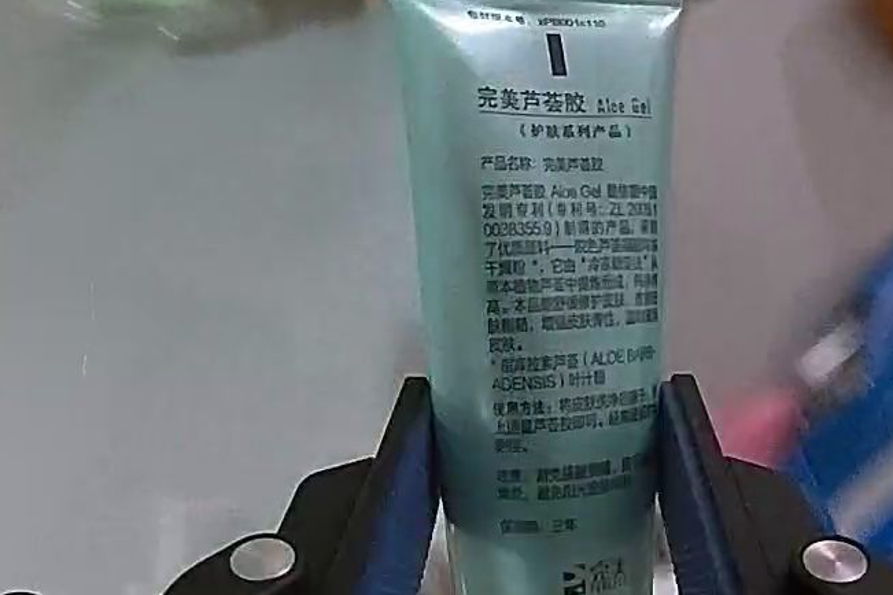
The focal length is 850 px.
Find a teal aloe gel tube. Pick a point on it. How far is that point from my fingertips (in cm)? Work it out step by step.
Where the fingertips would meet: at (552, 424), depth: about 13.1 cm
Teal aloe gel tube: at (535, 76), depth: about 9.3 cm
Ahead = object depth - fingertip depth = 9.3 - 13.1 = -3.8 cm
Right of the fingertips: about -0.2 cm
Down from the fingertips: about -4.9 cm
Distance = sqrt(ahead^2 + right^2 + down^2) = sqrt((-3.8)^2 + (-0.2)^2 + (-4.9)^2) = 6.2 cm
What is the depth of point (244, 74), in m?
0.159
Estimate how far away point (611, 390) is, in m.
0.103
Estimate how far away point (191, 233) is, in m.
0.149
